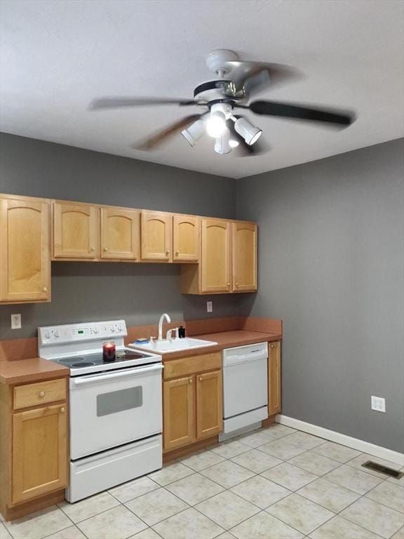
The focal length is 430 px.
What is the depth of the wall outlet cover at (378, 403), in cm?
362.1
